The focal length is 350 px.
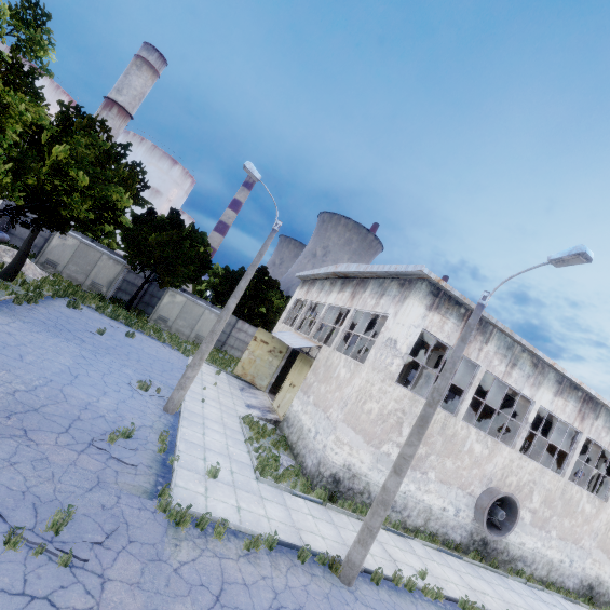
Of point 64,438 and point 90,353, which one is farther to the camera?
point 90,353

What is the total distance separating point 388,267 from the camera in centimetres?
1673

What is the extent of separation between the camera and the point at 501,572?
16.0m

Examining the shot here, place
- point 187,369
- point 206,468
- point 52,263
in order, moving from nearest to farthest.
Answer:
1. point 206,468
2. point 187,369
3. point 52,263

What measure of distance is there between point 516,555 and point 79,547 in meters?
20.1

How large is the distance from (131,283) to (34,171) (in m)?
21.0

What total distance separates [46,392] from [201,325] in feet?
65.8

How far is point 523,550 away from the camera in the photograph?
681 inches

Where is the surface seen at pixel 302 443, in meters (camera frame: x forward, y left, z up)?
(16.46, 0.07, -6.57)

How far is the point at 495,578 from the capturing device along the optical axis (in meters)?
15.3

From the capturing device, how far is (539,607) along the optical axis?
14.7 metres

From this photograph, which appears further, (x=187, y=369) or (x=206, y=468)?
(x=187, y=369)

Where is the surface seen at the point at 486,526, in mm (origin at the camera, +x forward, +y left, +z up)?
(16513, -8795, -10710)

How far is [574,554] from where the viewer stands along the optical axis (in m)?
18.5

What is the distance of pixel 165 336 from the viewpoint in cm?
2782

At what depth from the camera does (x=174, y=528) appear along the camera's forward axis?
7930 millimetres

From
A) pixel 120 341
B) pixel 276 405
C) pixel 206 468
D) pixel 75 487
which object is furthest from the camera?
pixel 276 405

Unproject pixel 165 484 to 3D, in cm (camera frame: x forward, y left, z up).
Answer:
(883, 348, -451)

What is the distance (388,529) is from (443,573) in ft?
7.68

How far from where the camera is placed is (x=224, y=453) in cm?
1294

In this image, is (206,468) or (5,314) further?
(5,314)

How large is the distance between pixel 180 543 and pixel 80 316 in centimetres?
1695

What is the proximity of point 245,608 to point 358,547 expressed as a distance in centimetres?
363
